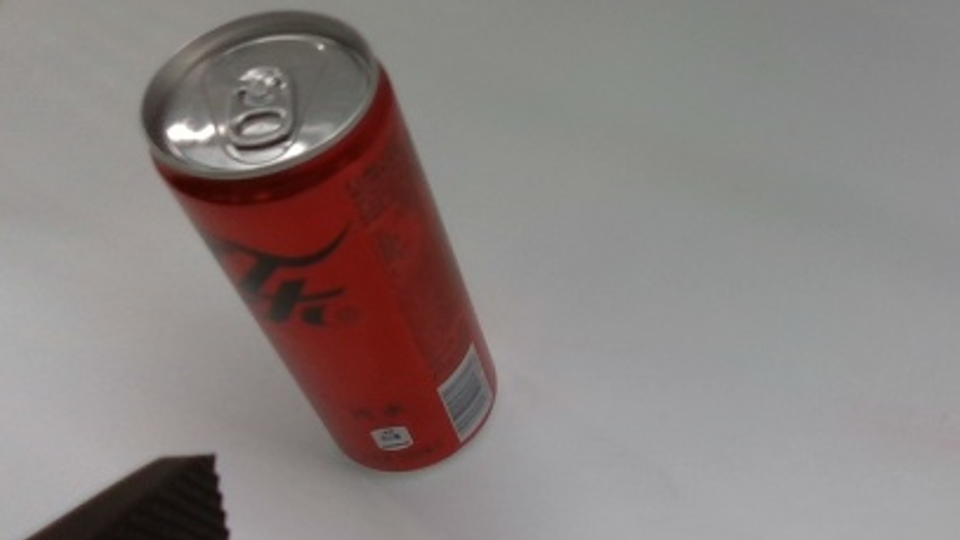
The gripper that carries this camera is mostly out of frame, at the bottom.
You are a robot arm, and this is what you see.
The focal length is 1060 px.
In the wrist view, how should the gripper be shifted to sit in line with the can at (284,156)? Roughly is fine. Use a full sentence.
To face the can at (284,156) head-on, the hand should translate 8 cm to the left and 1 cm up.
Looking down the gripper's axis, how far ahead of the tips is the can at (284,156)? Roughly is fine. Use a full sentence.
To be level with the can at (284,156), the gripper must still advance 12 cm.
